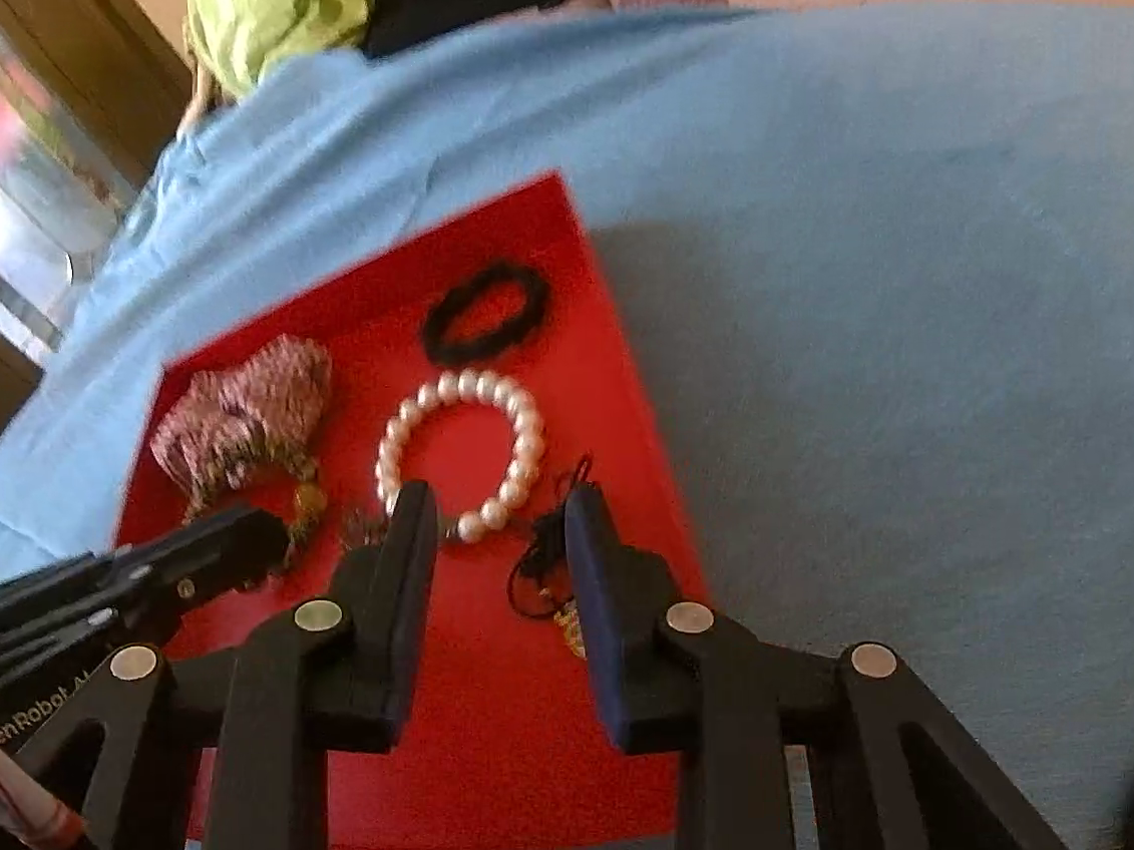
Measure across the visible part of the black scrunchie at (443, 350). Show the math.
True span ≈ 5.8 cm
Edge pixels: (426, 355), (543, 278)
Span in the image = √((543 - 426)² + (355 - 278)²) = 140 px
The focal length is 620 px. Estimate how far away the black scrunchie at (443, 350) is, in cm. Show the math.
Depth = focal length × true span / span in the image = 620 × 5.8 / 140 = 25.7 cm
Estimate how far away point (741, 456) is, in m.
0.17
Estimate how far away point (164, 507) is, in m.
0.27
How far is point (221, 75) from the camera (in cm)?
62.7
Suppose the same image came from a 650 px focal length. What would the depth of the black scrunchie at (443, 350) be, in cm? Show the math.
Depth = focal length × true span / span in the image = 650 × 5.8 / 140 = 26.9 cm
